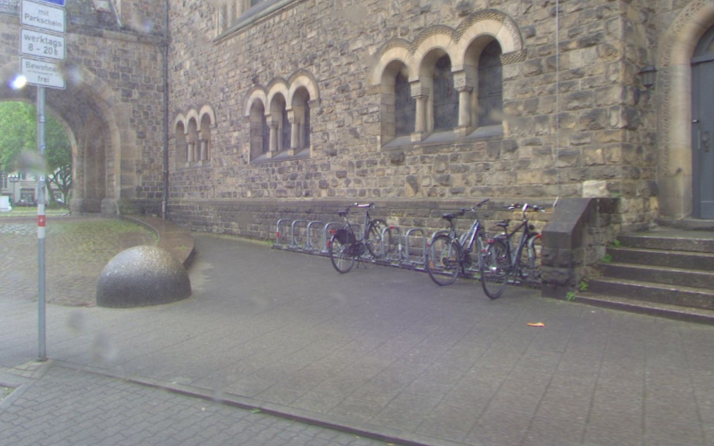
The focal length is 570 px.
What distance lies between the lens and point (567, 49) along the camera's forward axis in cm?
840

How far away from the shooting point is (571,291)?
7153 millimetres

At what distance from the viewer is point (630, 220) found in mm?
8064

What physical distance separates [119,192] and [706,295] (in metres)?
17.7

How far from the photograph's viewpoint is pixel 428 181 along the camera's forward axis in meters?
10.5

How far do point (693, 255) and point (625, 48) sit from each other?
2747mm

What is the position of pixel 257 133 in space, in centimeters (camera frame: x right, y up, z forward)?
(-280, 240, 1562)

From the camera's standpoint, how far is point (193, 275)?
31.4 feet

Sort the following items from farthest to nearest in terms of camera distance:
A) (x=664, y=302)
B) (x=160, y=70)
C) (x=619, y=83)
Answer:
1. (x=160, y=70)
2. (x=619, y=83)
3. (x=664, y=302)

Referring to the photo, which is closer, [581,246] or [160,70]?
[581,246]

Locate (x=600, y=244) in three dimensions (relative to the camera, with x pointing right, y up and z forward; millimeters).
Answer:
(3065, -253, 7582)

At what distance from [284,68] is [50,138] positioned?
58717 mm

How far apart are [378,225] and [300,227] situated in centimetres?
325

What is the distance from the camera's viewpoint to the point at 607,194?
812 centimetres

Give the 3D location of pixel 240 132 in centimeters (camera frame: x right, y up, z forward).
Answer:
(-334, 249, 1588)

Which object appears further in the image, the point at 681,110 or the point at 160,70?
the point at 160,70

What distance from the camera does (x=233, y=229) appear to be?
52.9 feet

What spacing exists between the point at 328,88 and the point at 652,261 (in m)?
7.69

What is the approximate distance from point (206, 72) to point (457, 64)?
1022 centimetres

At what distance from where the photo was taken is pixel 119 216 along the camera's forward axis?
62.3 ft

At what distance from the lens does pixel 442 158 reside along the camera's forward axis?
1021 cm

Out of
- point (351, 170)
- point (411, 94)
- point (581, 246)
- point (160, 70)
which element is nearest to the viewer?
point (581, 246)

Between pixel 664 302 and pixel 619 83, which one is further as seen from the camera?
pixel 619 83
